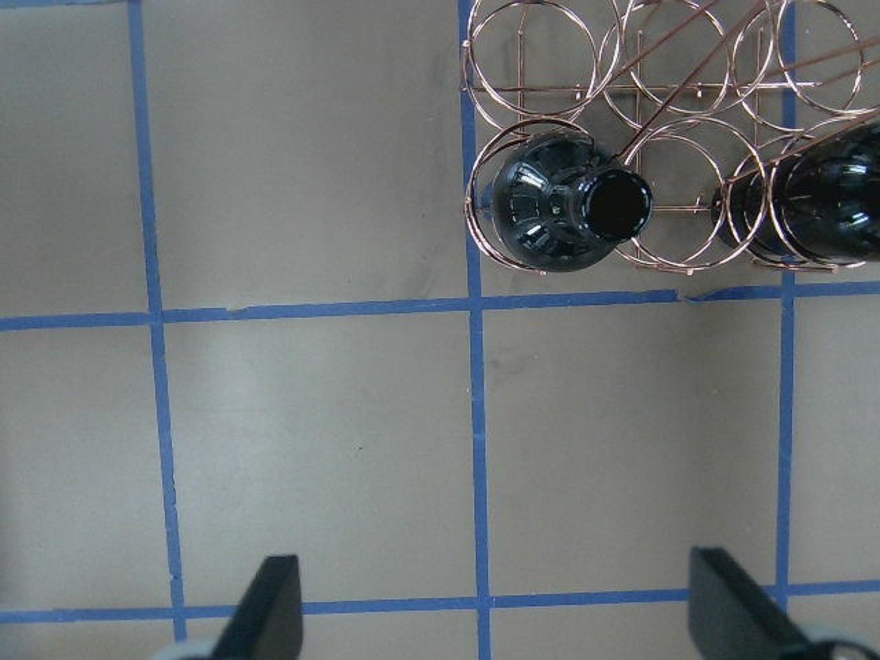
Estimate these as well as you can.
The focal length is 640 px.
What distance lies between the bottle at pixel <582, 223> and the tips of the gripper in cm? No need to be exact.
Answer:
13
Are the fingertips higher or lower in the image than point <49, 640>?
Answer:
higher
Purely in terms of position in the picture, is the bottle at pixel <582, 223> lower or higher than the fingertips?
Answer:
higher
